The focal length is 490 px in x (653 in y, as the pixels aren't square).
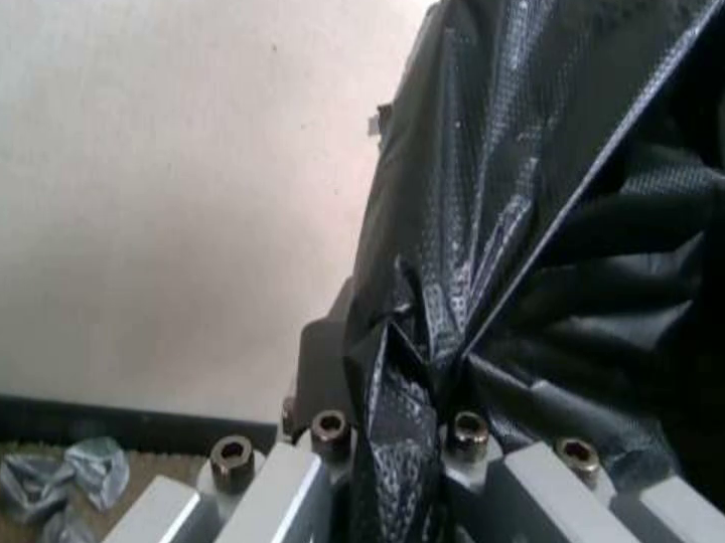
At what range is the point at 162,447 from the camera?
51.2 centimetres

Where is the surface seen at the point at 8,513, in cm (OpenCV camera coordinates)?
(-31.2, 16.0, 40.7)

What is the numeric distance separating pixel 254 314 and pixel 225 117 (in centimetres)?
16.1

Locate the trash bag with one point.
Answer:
(567, 188)

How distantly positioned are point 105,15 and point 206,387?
29.7cm

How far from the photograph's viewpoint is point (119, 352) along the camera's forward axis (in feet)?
1.35

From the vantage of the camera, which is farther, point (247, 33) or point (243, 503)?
point (247, 33)

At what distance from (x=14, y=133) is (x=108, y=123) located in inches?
2.00

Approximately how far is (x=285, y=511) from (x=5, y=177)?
29.5 centimetres

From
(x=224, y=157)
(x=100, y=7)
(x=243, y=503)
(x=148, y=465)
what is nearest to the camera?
(x=243, y=503)

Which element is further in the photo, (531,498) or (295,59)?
(295,59)

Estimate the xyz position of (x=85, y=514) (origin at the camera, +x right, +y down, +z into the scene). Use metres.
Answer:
(-0.261, 0.172, 0.442)

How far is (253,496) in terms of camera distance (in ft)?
0.27

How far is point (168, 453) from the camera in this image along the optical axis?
0.52m

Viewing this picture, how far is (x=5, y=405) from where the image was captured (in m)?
0.41

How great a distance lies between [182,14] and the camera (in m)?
0.26

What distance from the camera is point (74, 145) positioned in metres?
0.28

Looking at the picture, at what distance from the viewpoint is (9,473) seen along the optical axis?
0.42m
